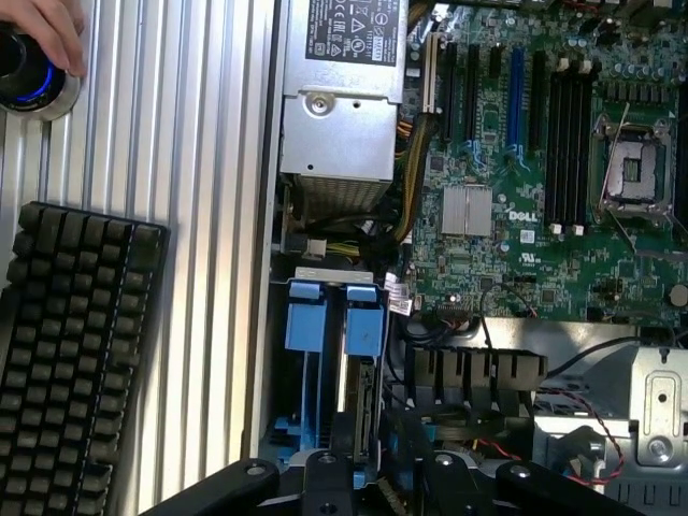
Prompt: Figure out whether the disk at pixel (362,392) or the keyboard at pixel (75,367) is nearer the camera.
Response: The disk.

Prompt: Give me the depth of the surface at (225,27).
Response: 15.6 inches.

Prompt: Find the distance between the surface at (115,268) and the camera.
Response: 14.1 inches.

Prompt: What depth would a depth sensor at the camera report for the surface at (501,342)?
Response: 15.4 inches.

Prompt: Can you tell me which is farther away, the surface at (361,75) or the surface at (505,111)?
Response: The surface at (505,111).

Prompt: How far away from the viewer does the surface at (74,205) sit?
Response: 15.2 inches.

